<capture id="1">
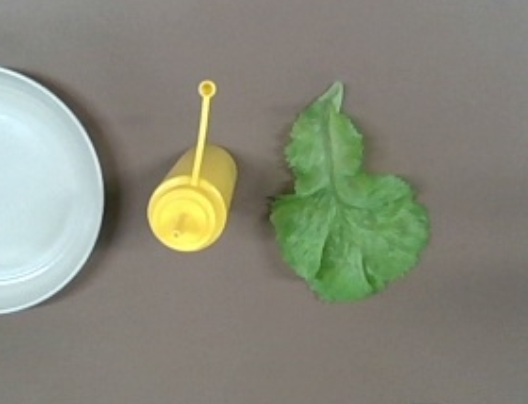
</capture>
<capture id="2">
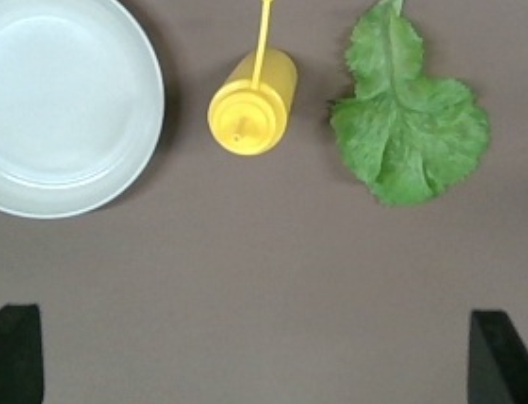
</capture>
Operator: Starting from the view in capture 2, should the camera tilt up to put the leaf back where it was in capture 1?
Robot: yes
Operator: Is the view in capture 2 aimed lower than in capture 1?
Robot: yes
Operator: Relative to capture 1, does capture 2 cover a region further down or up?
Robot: down
